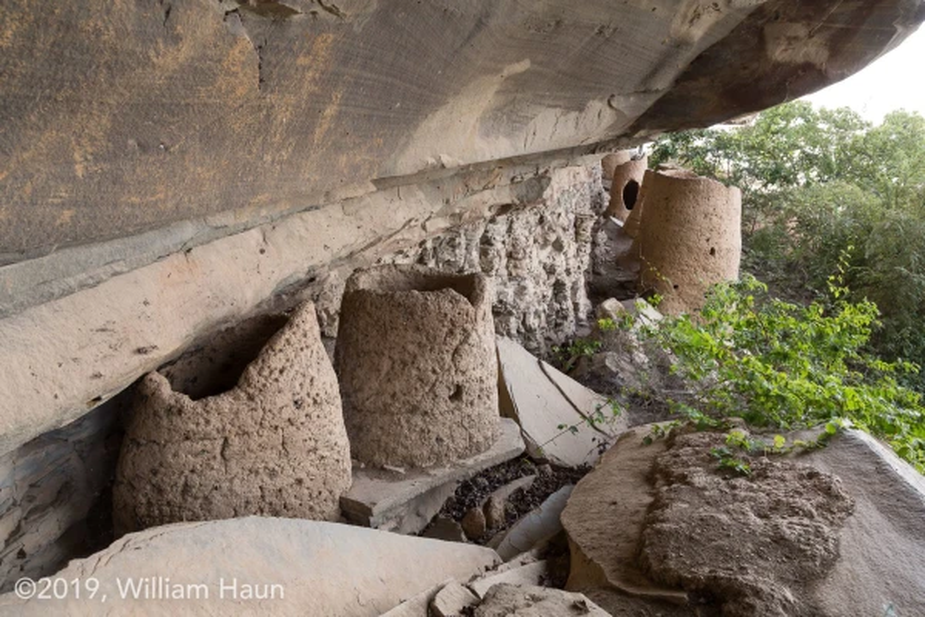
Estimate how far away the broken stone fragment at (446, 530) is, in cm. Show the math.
Edge pixels: (421, 533), (466, 540)
Physical span ≈ 15.7 cm
Span in the image = √((466 - 421)² + (540 - 533)²) = 46 px
Focal length ≈ 780 px
Depth = focal length · physical span / span in the image = 780 · 15.7 / 46 = 266.2 cm
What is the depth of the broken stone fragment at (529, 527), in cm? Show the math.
Edge pixels: (495, 550), (573, 487)
Physical span ≈ 35.6 cm
Span in the image = √((573 - 495)² + (550 - 487)²) = 100 px
Depth = focal length · physical span / span in the image = 780 · 35.6 / 100 = 277.7 cm
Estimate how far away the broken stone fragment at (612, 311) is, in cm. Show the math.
Edge pixels: (595, 309), (626, 309)
Physical span ≈ 19.2 cm
Span in the image = 626 - 595 = 31 px
Depth = focal length · physical span / span in the image = 780 · 19.2 / 31 = 483.1 cm
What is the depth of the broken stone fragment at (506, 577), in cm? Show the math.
Edge pixels: (473, 590), (546, 569)
Physical span ≈ 22.6 cm
Span in the image = √((546 - 473)² + (590 - 569)²) = 76 px
Depth = focal length · physical span / span in the image = 780 · 22.6 / 76 = 231.9 cm
